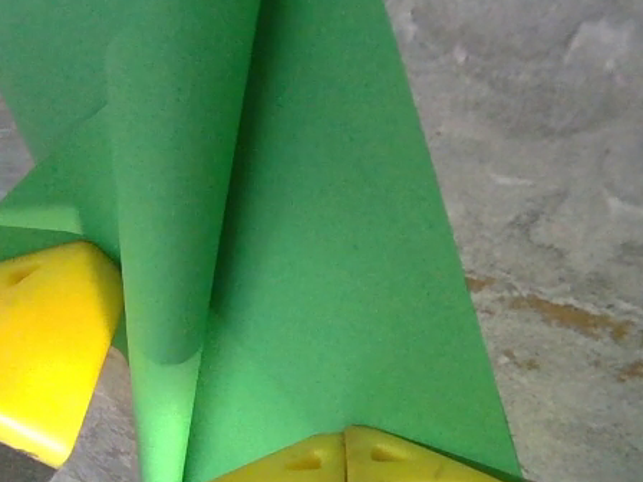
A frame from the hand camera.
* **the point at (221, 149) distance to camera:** 79 mm
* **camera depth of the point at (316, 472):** 75 mm
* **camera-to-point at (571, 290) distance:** 59 mm
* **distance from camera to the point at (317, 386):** 91 mm
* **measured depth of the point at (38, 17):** 107 mm
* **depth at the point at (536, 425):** 68 mm
